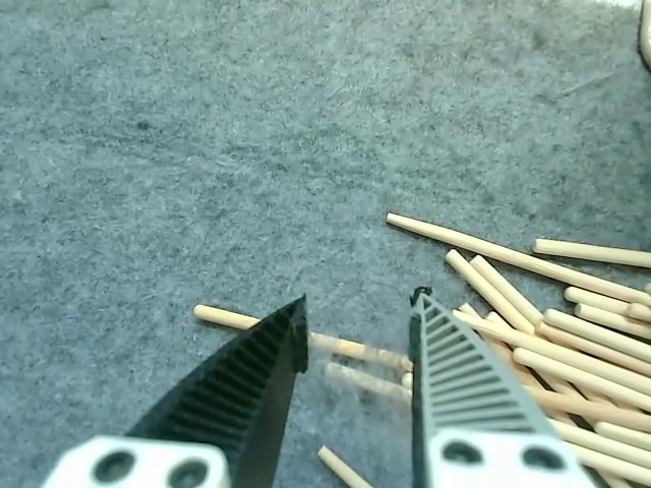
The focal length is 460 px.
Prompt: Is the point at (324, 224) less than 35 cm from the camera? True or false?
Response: true

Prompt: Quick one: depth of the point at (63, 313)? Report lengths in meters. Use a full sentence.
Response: The point at (63, 313) has a depth from the camera of 0.191 m.

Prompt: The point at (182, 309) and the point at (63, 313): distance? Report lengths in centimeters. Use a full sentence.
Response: Between the point at (182, 309) and the point at (63, 313), the distance is 5.0 cm.

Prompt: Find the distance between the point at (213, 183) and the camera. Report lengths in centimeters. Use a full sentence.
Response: The camera is separated from the point at (213, 183) by 19.6 cm.

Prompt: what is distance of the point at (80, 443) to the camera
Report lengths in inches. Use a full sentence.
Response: The camera is separated from the point at (80, 443) by 7.2 in.

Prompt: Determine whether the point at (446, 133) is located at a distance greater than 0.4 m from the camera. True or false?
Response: false

